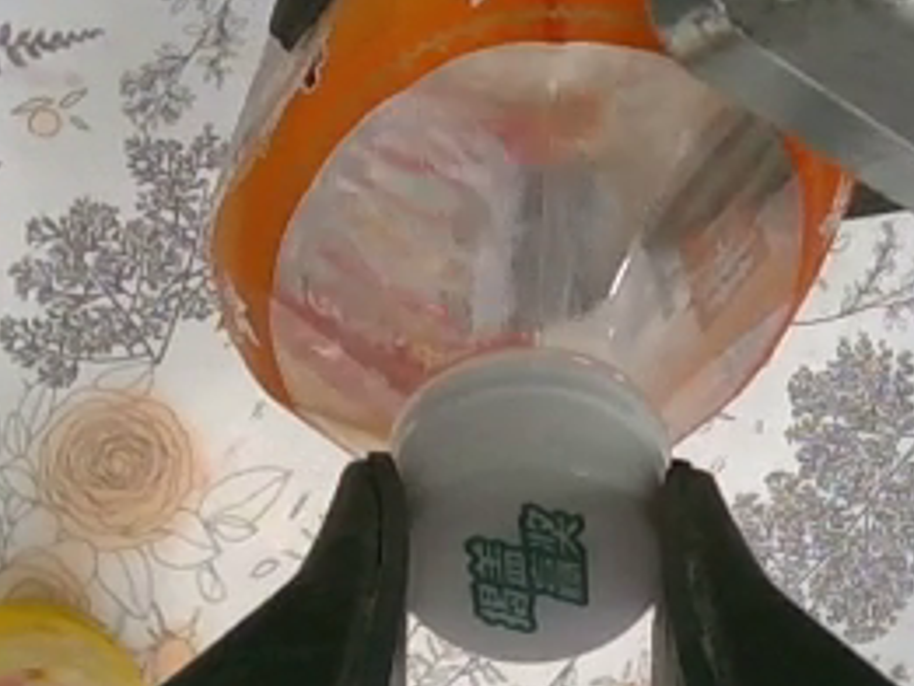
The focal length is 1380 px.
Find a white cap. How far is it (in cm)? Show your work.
Pixel: (534, 460)
Edges: (530, 351), (530, 659)
Apparent size = 659 - 351 = 308 px
Actual size ≈ 3.3 cm
Distance from the camera = focal length · actual size / apparent size = 1380 · 3.3 / 308 = 14.8 cm
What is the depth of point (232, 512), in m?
0.367
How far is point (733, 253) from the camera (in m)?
0.177
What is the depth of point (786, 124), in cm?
10.2
